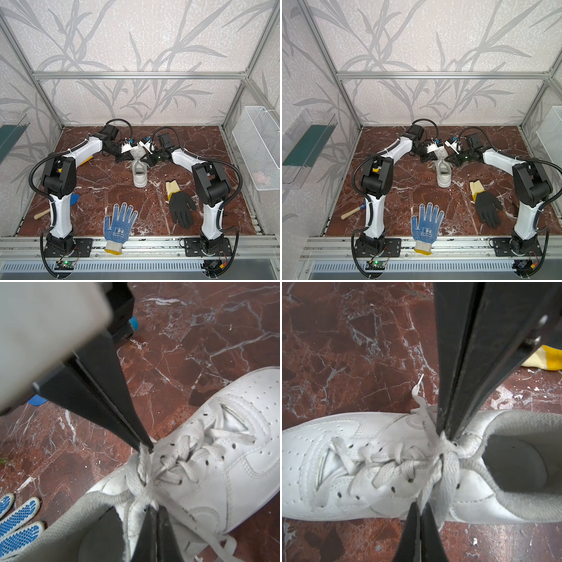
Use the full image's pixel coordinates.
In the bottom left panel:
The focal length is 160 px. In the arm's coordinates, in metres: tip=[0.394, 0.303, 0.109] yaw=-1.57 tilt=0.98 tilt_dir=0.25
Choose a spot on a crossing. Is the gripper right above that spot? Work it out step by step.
Crossing: at (144, 473)
Where the gripper would land: (183, 511)
Offset right in the picture ≈ -0.001 m
Offset up in the picture ≈ 0.020 m
Picture right, in the arm's axes = (cos(yaw), sin(yaw)) = (cos(-1.57), sin(-1.57)) = (0.001, -1.000)
Picture up, in the arm's axes = (-sin(yaw), cos(yaw)) = (1.000, 0.001)
Move = offset right × picture right + offset up × picture up = -0.001 × (0.001, -1.000) + 0.020 × (1.000, 0.001) = (0.020, 0.001) m
Goal = tip + move = (0.394, 0.303) + (0.020, 0.001) = (0.414, 0.304) m
Length of the move = √(0.020² + 0.001²) = 0.02002 m
Lined up (within 0.02 m)? 0.02002 ≥ 0.02, so no
